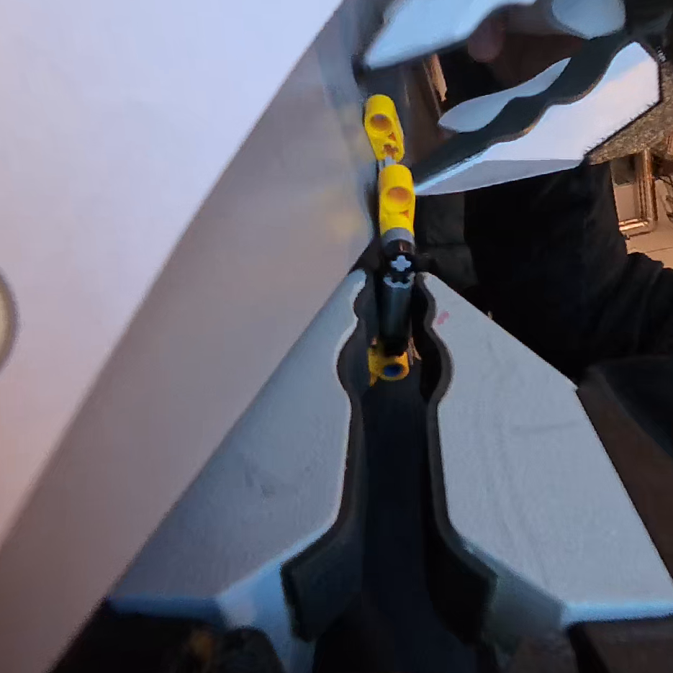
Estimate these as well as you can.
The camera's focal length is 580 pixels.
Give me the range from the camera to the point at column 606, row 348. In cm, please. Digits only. 38.6
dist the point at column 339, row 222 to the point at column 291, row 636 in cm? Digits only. 7.6
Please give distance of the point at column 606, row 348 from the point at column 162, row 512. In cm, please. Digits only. 38.9
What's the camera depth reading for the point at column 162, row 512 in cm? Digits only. 5.8
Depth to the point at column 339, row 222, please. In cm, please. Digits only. 11.9
